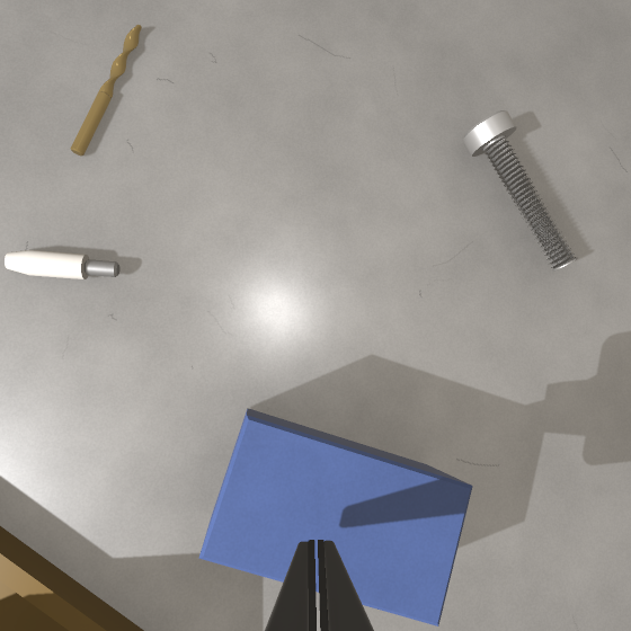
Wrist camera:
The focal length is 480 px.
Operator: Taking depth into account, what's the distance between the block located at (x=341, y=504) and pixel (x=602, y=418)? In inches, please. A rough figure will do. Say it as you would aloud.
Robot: Five inches.
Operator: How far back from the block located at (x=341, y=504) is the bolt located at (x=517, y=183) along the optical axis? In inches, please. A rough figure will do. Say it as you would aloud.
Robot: Two inches.
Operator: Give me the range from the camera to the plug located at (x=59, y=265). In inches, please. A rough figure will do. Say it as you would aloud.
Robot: Six inches.
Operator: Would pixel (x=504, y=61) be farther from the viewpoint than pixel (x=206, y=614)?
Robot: Yes.
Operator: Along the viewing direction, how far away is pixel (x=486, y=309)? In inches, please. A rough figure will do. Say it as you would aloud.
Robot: Eight inches.
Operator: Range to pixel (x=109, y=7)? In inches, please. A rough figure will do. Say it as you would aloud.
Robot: Seven inches.
